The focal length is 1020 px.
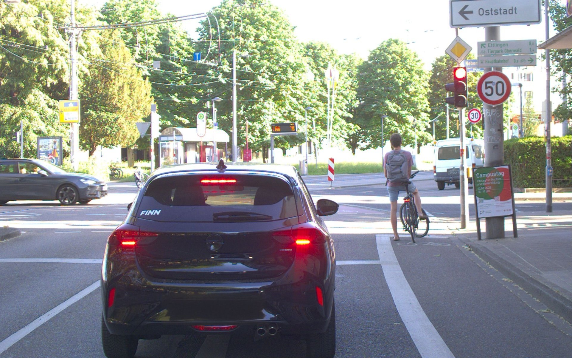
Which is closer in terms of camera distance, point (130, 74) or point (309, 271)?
point (309, 271)

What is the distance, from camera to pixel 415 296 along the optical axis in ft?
36.0

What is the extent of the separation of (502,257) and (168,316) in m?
8.15

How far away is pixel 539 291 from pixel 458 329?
7.37ft

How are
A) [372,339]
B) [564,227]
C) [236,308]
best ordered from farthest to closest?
[564,227] → [372,339] → [236,308]

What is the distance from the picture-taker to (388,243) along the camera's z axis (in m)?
17.4

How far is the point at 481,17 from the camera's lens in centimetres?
1741

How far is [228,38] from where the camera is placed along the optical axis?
74046 mm

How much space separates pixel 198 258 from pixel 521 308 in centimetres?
441

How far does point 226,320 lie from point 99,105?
58094 millimetres

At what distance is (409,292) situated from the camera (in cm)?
1131

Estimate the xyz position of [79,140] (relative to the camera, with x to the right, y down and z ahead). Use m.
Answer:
(-12.95, -2.15, 64.45)

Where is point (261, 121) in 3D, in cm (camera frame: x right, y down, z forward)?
(-169, -399, 7622)

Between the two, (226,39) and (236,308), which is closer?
(236,308)

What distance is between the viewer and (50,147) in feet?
185

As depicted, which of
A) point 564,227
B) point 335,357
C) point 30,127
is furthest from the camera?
point 30,127

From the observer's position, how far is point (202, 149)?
6309 centimetres

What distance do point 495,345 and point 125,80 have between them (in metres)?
55.8

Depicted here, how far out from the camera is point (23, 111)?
196 ft

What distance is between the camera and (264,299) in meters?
6.94

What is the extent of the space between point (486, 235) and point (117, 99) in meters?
46.9

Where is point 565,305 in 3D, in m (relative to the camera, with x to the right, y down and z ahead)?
(2.68, 1.23, 9.72)
